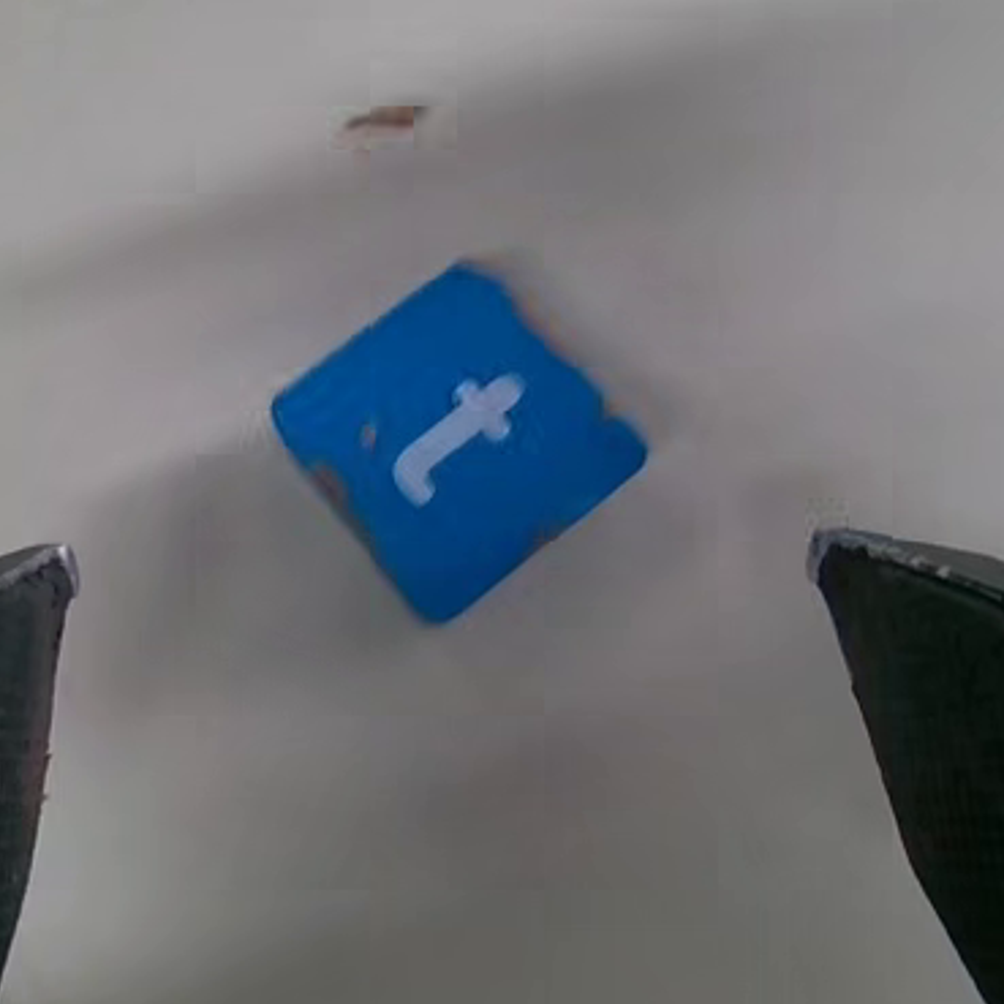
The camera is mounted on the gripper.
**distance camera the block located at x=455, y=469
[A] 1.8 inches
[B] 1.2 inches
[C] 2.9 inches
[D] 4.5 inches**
[D]

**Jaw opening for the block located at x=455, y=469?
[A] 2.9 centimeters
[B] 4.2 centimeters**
[A]

